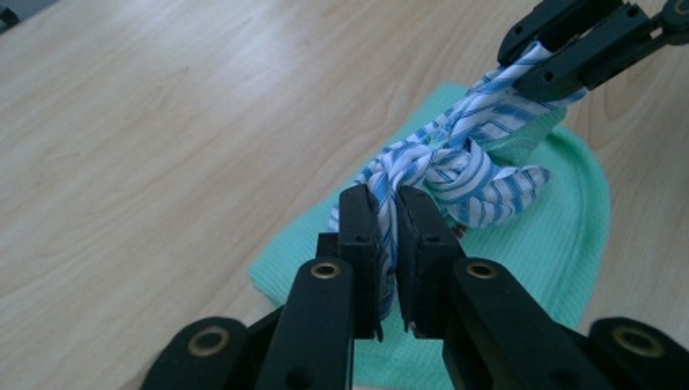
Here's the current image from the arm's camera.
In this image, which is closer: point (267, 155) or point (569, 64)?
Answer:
Point (569, 64) is nearer.
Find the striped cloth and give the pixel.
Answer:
(455, 163)
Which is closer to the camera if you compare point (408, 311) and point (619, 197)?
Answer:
It's point (408, 311).
